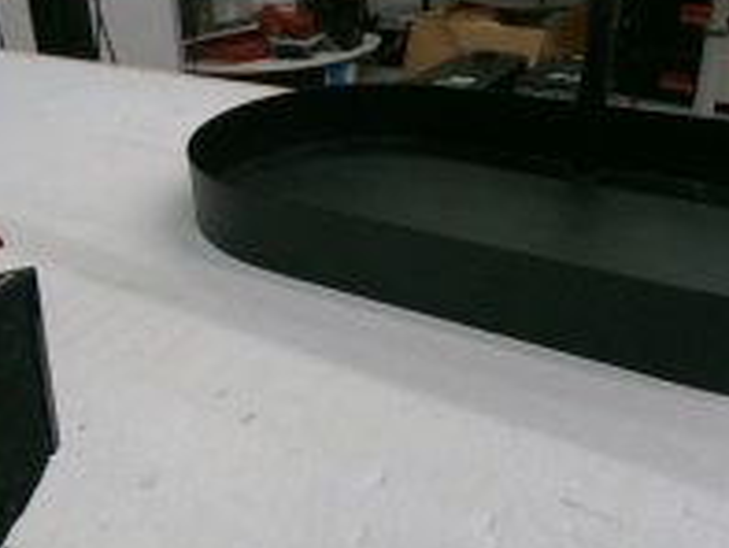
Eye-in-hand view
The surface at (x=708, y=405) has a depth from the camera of 9 inches.
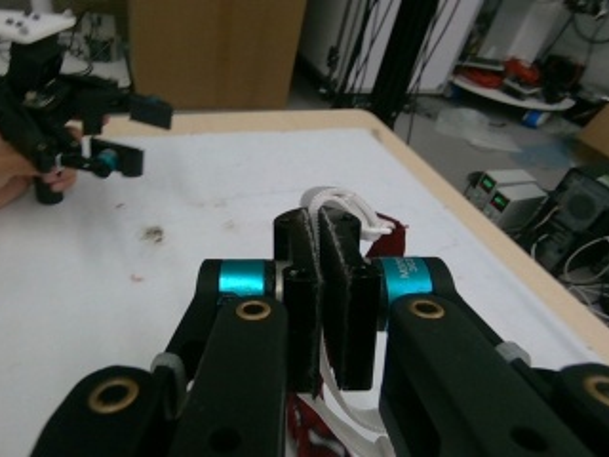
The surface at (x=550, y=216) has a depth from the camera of 61 inches.
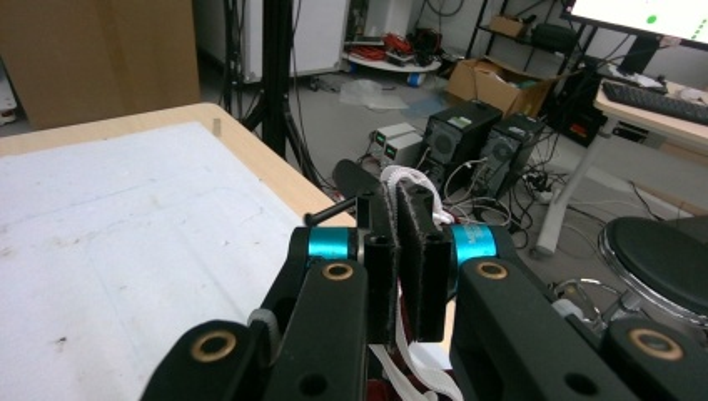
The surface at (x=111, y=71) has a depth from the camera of 65 inches.
